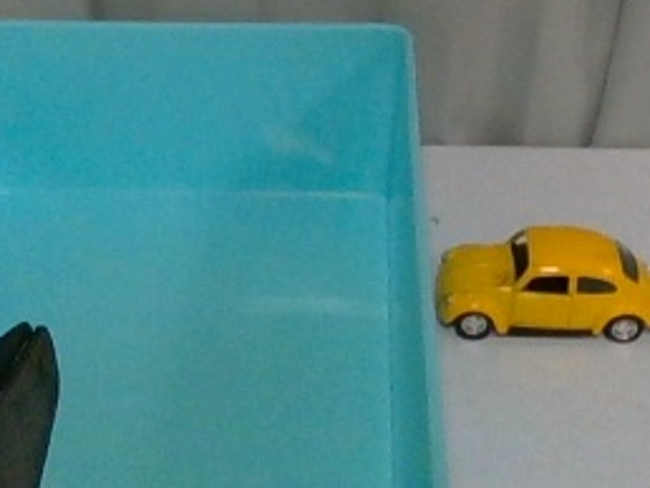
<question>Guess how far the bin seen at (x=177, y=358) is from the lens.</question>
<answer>46.1 centimeters.</answer>
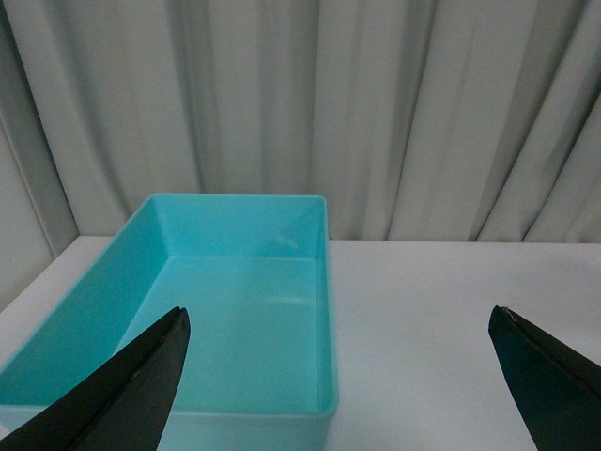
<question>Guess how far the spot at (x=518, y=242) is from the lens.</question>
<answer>62.5 centimeters.</answer>
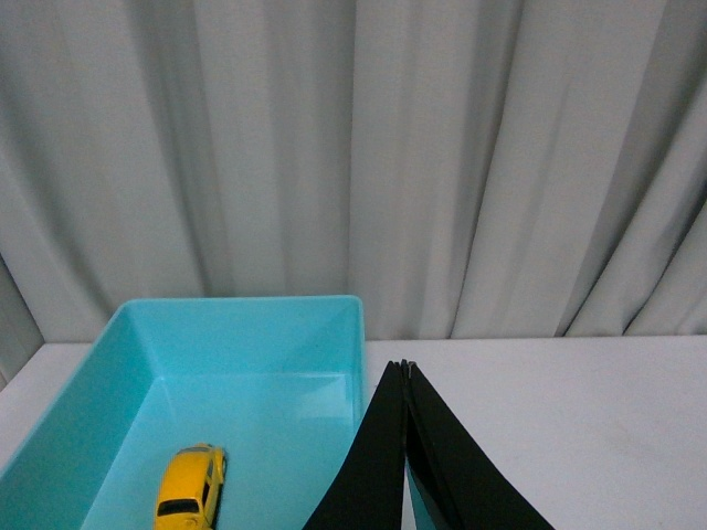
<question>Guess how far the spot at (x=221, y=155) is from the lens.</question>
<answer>40.4 centimeters.</answer>
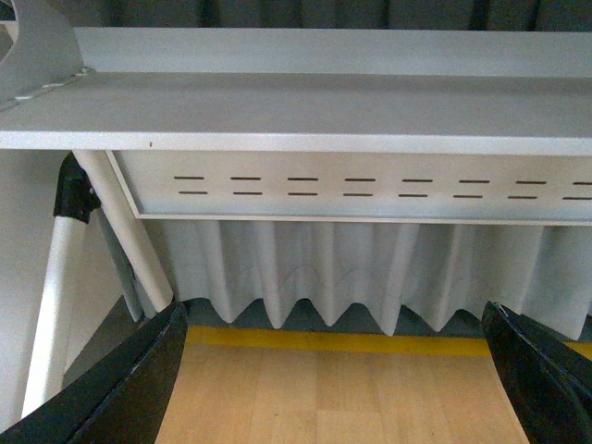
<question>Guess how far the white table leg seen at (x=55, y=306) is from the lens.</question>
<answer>46.0 centimeters.</answer>
